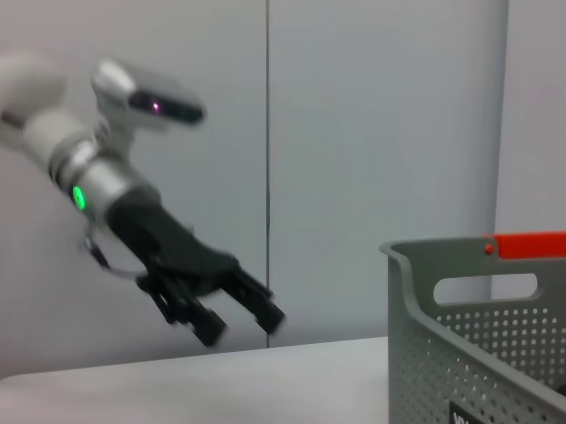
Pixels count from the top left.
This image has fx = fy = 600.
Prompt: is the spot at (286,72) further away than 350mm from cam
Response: Yes.

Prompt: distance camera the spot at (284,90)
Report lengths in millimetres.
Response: Estimated at 803mm.

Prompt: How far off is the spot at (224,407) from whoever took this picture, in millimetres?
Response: Estimated at 634mm.

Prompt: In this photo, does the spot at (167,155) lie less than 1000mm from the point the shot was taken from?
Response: Yes.

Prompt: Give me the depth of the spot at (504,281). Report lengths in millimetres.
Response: Around 884mm.

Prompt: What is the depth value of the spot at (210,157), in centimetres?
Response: Somewhere near 79.4cm.

